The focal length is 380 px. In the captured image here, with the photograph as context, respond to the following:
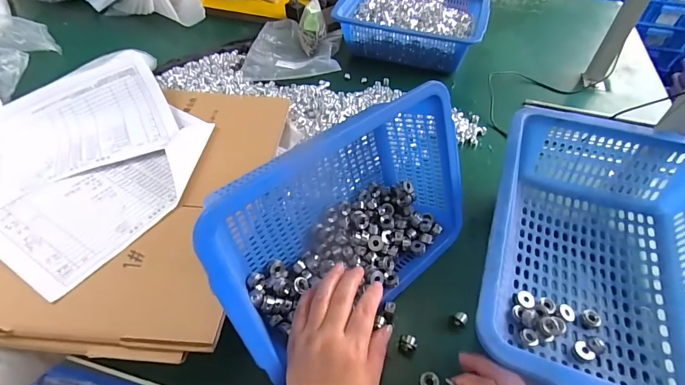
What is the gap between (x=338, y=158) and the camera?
0.47 m

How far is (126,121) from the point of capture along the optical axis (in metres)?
0.57

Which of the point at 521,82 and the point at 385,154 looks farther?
the point at 521,82

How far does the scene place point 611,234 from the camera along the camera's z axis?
509 mm

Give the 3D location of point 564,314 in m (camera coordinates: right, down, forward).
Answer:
(0.261, 0.142, 0.438)

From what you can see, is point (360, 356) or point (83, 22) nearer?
point (360, 356)

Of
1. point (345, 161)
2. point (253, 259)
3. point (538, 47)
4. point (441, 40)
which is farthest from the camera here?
point (538, 47)

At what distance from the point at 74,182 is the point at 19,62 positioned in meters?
0.44

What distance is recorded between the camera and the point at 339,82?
756mm

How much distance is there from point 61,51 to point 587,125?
1006mm

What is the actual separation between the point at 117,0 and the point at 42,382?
847mm

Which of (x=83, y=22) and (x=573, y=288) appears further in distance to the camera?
(x=83, y=22)

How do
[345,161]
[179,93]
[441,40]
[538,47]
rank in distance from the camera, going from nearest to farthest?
[345,161]
[179,93]
[441,40]
[538,47]

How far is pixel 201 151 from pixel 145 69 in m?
0.20

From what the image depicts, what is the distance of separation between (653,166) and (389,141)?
0.36 meters

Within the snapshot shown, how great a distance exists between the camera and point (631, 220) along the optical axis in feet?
1.70

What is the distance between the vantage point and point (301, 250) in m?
0.48

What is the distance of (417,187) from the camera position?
51.6 cm

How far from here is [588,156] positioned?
1.691 ft

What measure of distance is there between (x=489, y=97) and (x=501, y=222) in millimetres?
396

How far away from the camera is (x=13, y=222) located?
1.471 ft

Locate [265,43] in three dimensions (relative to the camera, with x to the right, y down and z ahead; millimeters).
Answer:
(-164, -322, 807)

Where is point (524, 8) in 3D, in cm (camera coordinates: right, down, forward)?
(52.1, -52.4, 103.1)
